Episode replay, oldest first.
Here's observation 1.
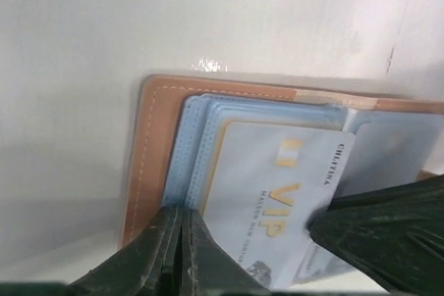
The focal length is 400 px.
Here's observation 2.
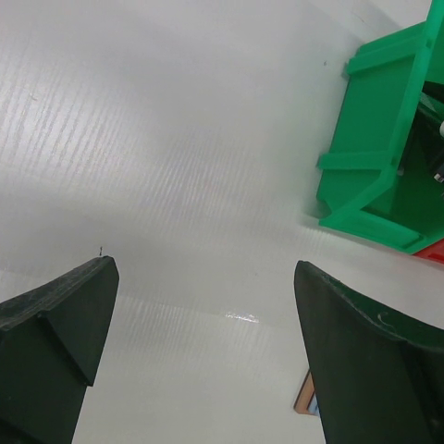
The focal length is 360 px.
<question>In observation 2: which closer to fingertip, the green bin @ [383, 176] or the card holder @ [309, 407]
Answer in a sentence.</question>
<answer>Of the green bin @ [383, 176] and the card holder @ [309, 407], the one closer to the gripper's fingertips is the green bin.</answer>
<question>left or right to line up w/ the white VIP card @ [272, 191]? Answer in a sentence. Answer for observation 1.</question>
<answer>Relative to my fingers, the white VIP card @ [272, 191] is on my right.</answer>
